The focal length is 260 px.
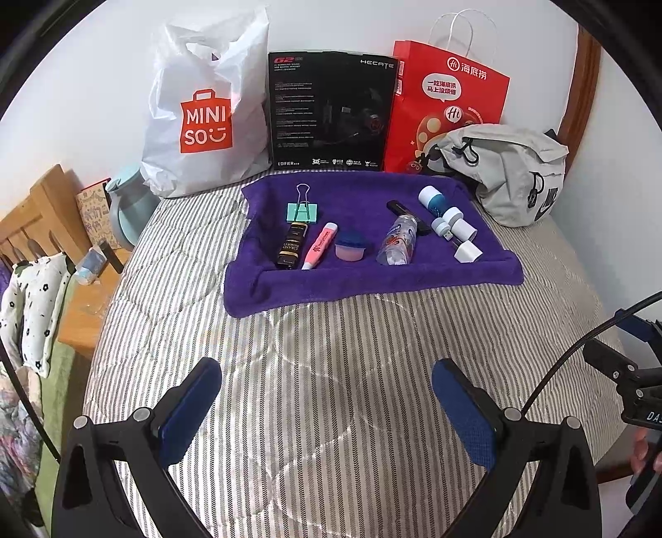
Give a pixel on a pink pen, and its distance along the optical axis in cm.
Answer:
(319, 244), 30.8 cm

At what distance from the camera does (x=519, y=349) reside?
24.2 centimetres

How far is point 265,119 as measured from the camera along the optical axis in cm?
36.5

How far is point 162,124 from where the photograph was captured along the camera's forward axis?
0.936ft

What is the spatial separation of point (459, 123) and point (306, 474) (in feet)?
1.807

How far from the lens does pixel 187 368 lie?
223 mm

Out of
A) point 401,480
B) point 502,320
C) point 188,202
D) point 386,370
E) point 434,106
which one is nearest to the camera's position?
point 401,480

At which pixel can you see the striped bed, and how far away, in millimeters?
(331, 352), 244 millimeters

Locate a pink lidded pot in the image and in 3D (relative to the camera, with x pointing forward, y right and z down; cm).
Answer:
[350, 246], at (28.6, 2.7, -4.6)

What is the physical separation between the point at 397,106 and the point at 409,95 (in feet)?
0.104

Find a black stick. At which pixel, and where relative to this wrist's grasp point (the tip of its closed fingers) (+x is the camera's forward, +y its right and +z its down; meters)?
[423, 226], offset (0.209, 0.138, -0.121)

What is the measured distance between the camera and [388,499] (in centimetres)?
15.6

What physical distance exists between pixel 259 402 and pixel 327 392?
6.3 centimetres

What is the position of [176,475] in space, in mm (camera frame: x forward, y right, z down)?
(155, -139, 175)

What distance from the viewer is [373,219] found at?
35.9 cm

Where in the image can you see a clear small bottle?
[397, 242]

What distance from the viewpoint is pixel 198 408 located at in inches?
3.18

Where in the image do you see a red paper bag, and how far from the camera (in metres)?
(447, 95), 0.305 metres

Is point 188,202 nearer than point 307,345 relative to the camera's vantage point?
No

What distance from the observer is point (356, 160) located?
44.0 cm

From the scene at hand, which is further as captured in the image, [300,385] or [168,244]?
[168,244]

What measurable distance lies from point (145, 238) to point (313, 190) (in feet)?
0.959

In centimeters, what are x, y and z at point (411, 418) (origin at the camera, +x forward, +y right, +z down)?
(20.3, 7.7, 12.1)
